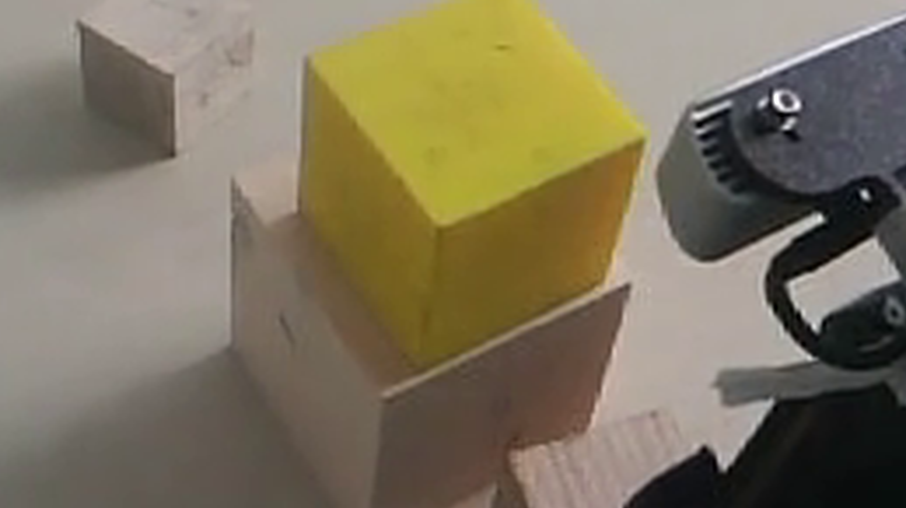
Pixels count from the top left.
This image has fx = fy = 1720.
Operator: Does nudging the yellow cube at (466, 148) on its left side, as the camera sees it, move it farther or closer, relative to the tiny pale wood cube at (169, 36)?
Robot: farther
Operator: A point one quarter of the way from the tiny pale wood cube at (169, 36) toward the yellow cube at (466, 148) lies on which side of the tiny pale wood cube at (169, 36), left or right?
Robot: right
Operator: If the items were numbered upward starting from the bottom of the picture, which of the tiny pale wood cube at (169, 36) or the yellow cube at (466, 148) gets the smaller number?
Robot: the yellow cube
